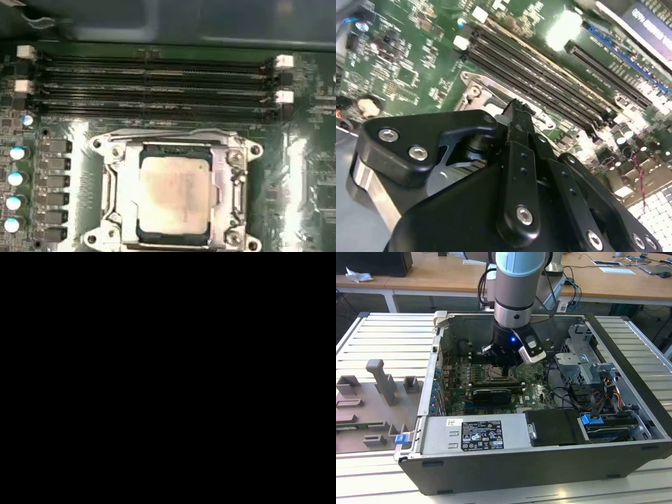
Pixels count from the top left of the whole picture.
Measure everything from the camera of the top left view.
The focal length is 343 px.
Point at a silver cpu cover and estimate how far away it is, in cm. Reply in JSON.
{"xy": [118, 195], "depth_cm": 19.7}
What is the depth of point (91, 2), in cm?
17.4
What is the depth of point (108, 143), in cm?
20.2
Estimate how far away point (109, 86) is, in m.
0.207
